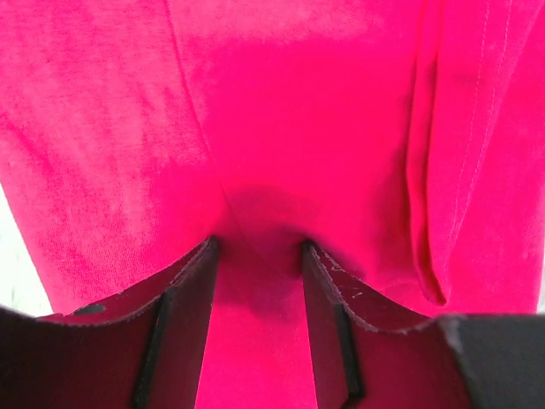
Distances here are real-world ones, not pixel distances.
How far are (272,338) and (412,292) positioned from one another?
0.069 m

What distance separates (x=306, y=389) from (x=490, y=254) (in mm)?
109

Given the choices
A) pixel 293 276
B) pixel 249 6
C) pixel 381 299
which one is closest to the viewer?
pixel 381 299

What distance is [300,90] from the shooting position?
5.26 inches

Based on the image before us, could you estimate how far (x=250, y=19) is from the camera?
0.124 metres

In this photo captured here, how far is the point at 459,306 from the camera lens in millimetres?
162

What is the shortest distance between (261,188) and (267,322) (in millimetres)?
65

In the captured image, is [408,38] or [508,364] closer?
[508,364]

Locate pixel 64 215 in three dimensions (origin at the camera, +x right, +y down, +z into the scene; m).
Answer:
(-0.083, 0.004, 0.136)

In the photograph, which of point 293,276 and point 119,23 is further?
point 293,276

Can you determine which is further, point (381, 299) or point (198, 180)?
point (198, 180)

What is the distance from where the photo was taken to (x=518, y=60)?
0.441 feet

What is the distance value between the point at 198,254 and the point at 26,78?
90 millimetres

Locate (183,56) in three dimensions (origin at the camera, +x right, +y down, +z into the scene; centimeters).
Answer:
(-3.3, -5.5, 12.8)

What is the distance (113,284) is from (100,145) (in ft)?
0.190

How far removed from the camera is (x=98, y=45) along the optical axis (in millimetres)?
126

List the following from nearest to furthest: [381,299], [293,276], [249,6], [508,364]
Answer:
[508,364], [381,299], [249,6], [293,276]

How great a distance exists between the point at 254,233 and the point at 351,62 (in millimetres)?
78

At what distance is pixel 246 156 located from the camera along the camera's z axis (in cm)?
13.8

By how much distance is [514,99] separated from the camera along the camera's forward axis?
0.139 metres

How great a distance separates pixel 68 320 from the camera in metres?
0.060

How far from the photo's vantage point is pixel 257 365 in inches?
6.53

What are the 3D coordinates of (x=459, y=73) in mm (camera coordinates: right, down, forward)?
(73, -51, 133)
